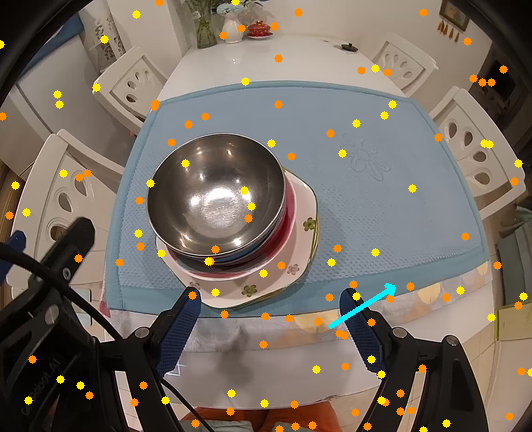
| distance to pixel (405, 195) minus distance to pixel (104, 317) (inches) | 2.4 |
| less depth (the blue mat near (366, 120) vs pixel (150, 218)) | pixel (150, 218) |
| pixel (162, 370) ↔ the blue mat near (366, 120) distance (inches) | 19.7 |
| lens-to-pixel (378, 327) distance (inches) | 2.9 |
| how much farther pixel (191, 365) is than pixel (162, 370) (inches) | 6.3 |
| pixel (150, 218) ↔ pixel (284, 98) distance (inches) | 15.3 |
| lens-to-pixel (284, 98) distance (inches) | 15.0 |
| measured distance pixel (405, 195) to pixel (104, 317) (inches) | 21.7 |
